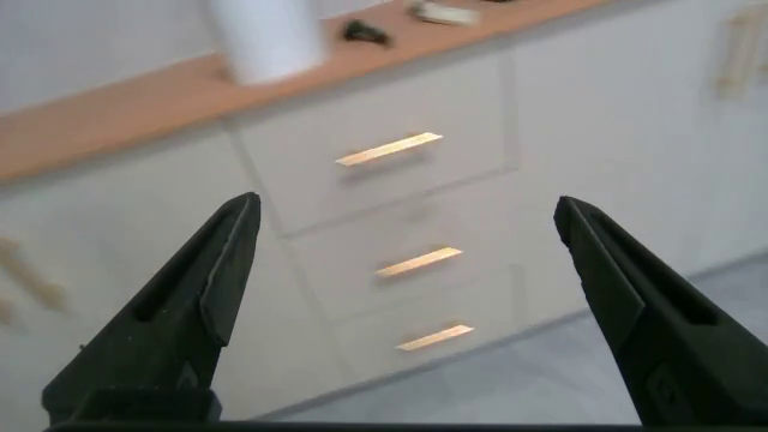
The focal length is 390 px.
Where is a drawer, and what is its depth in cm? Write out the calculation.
Pixel: (436, 96)
Edge pixels: (260, 175), (501, 102)
Size in pixels = sqrt((501 - 260)^2 + (175 - 102)^2) = 252 px
Physical size: about 36.2 cm
Distance from the camera = focal length * physical size / size in pixels = 390 * 36.2 / 252 = 56.0 cm
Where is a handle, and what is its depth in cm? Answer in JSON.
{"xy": [364, 156], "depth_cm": 57.3}
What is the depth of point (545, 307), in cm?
91.0
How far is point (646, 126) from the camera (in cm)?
65.8
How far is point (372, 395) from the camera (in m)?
0.913
